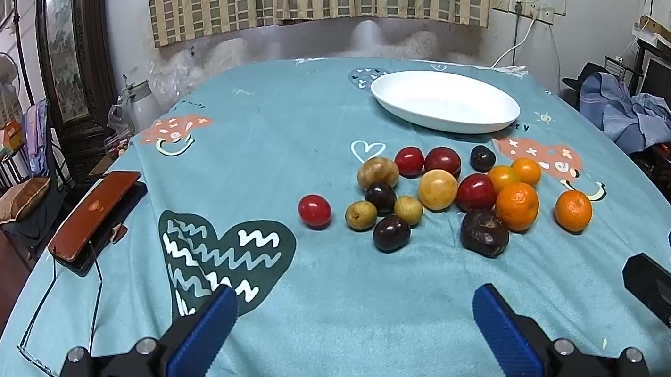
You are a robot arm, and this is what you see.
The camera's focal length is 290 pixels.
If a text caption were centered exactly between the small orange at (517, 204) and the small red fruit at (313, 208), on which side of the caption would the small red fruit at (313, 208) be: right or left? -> left
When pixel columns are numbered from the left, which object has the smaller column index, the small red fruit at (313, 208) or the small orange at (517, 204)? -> the small red fruit
